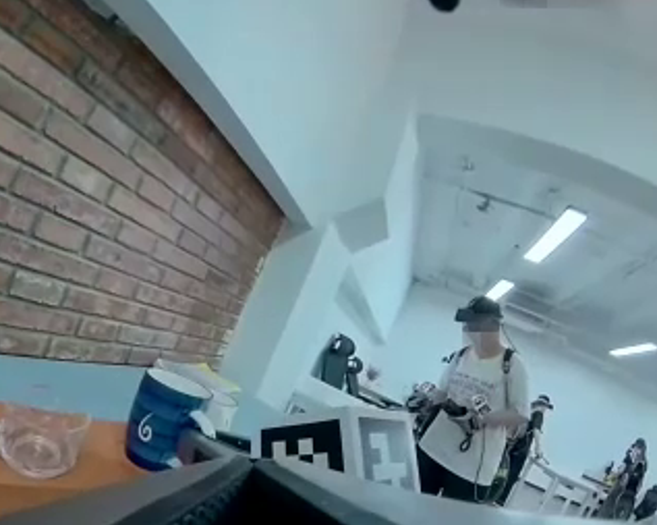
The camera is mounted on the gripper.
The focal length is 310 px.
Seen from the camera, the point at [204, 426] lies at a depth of 9.6in.
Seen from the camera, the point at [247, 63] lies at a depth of 25.4in.
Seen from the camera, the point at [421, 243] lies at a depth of 197.1in.
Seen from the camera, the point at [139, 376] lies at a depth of 26.0in.
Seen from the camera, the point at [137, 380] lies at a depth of 24.6in.
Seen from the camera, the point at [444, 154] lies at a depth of 118.7in.
